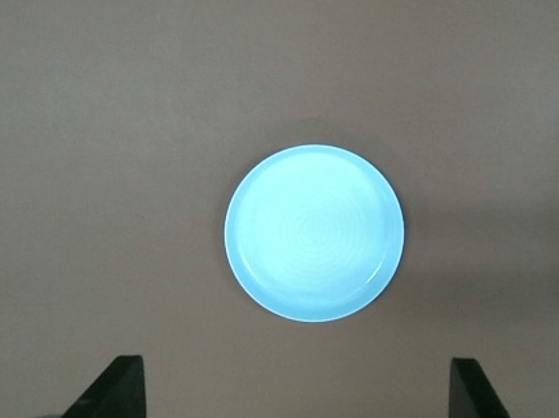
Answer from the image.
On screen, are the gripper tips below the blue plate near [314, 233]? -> Yes
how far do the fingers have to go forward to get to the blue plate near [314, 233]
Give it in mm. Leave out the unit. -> 386
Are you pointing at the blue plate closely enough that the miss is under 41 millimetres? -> Yes
